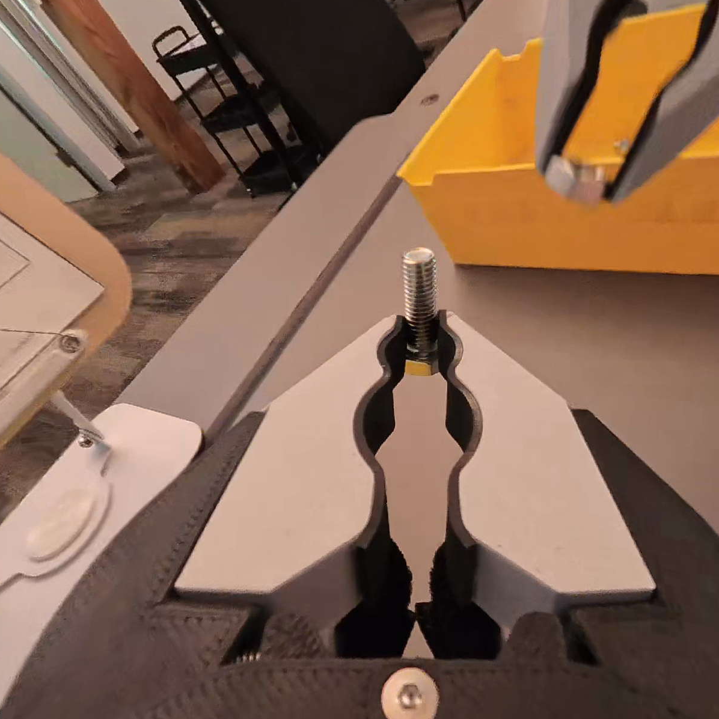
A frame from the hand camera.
| closer to viewer the nut at [576, 179] vs the yellow bin at [654, 216] | the nut |
| the silver bolt at [418, 291] observed depth | 13.3 cm |
| point [635, 9] camera distance | 60.5 cm |
| Distance (the silver bolt at [418, 291], the yellow bin at [654, 216]) | 25.0 cm |
| farther target (point [454, 204], point [359, 401]) | point [454, 204] |
| camera-to-point [484, 312] distance | 38.7 cm |
